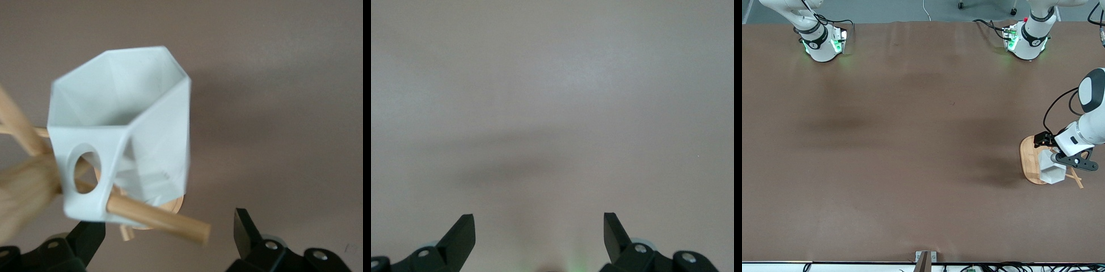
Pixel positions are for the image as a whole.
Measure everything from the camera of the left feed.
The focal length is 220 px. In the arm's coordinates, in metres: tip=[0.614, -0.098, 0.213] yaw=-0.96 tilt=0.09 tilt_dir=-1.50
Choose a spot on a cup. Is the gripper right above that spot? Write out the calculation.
Cup: pixel (133, 124)
Going straight down, the gripper lands at: (167, 158)
Gap right in the image ≈ -0.016 m
Gap up in the image ≈ 0.076 m
Image right, in the arm's axes = (cos(yaw), sin(yaw)) = (cos(-0.96), sin(-0.96)) = (0.574, -0.819)
Image up, in the arm's axes = (-sin(yaw), cos(yaw)) = (0.819, 0.574)
Move = gap right · image right + gap up · image up = -0.016 · (0.574, -0.819) + 0.076 · (0.819, 0.574) = (0.053, 0.057) m
New position = tip + move = (0.614, -0.098) + (0.053, 0.057) = (0.667, -0.041) m
Distance to move = √(0.053² + 0.057²) = 0.078 m
Lined up (within 0.02 m)? 0.078 ≥ 0.02, so no
